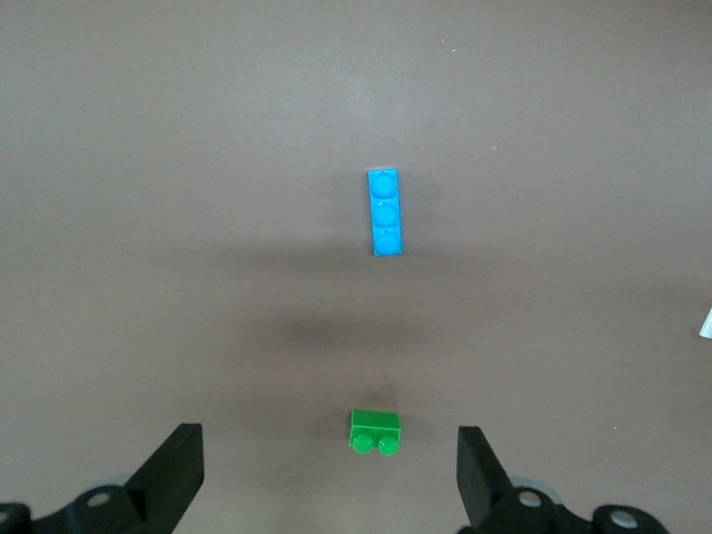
the block at pixel column 382, row 180 camera range: 458 mm
the block at pixel column 382, row 180 left/right from fingers: right: 34 mm
up-down alignment to the block at pixel column 382, row 180, tool frame: up: 133 mm
